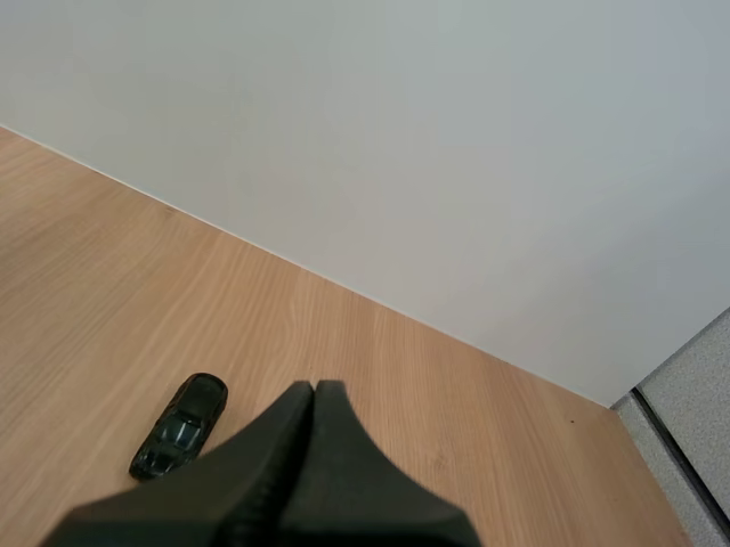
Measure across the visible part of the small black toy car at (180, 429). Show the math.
Real size ≈ 2.7 cm
Opposite edges: (159, 417), (203, 444)
Apparent size = sqrt((203 - 159)^2 + (444 - 417)^2) = 52 px
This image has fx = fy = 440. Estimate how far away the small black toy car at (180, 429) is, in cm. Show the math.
Distance from the camera = focal length * real size / apparent size = 440 * 2.7 / 52 = 22.8 cm
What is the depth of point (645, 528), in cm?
39.4
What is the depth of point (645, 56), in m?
0.335
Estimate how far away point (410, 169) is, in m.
0.387
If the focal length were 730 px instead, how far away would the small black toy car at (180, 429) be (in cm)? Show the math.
Distance from the camera = focal length * real size / apparent size = 730 * 2.7 / 52 = 37.9 cm
